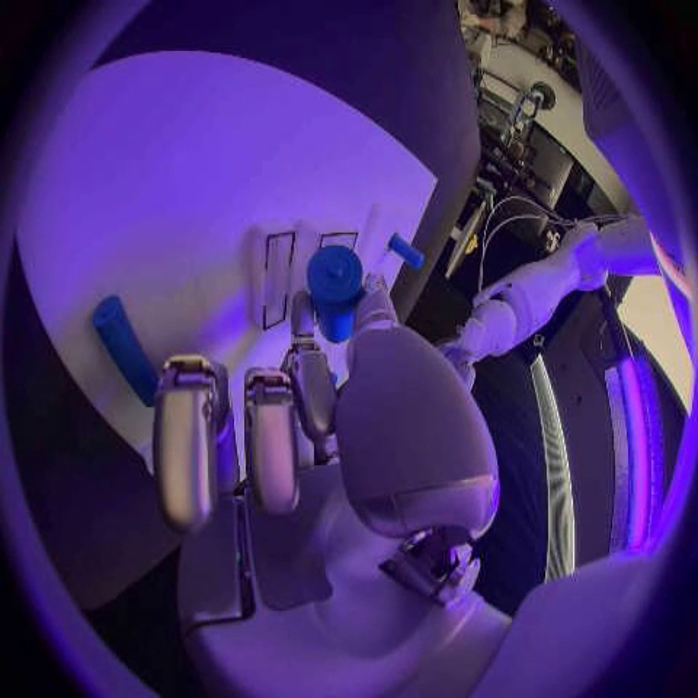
Input: Check: the spot at pixel 358,141 nearer than 0.25 m to camera?
Output: yep
Input: Figure out whether the spot at pixel 368,191 or the spot at pixel 323,179 is nearer the camera.
Output: the spot at pixel 323,179
Input: Work out which of the spot at pixel 330,207 and the spot at pixel 403,194 is closer to the camera.
Output: the spot at pixel 330,207
Input: what depth is the spot at pixel 372,153 at
Output: 0.126 m
Input: Could you estimate how far the spot at pixel 258,185 is from the camera?
Output: 0.081 m
